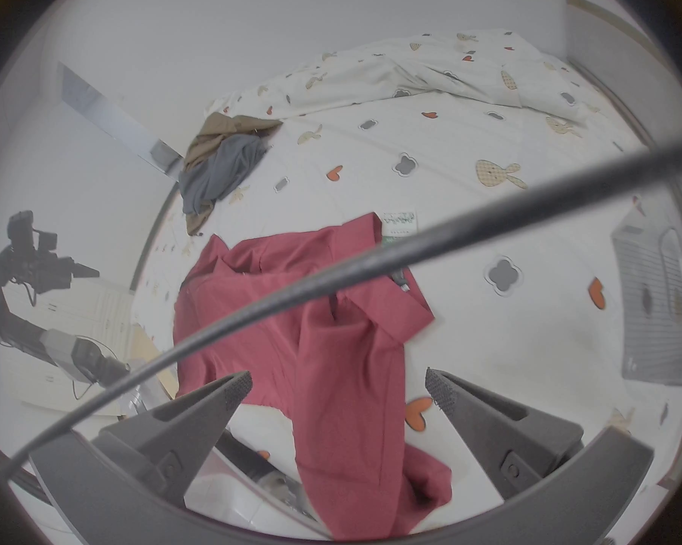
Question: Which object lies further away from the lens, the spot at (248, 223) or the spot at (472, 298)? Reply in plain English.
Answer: That's the spot at (248, 223).

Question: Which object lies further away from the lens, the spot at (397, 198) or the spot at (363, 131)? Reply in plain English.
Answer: That's the spot at (363, 131).

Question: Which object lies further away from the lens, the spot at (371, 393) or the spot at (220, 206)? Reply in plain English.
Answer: That's the spot at (220, 206).

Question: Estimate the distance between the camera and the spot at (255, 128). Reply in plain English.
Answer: About 53.8 cm.

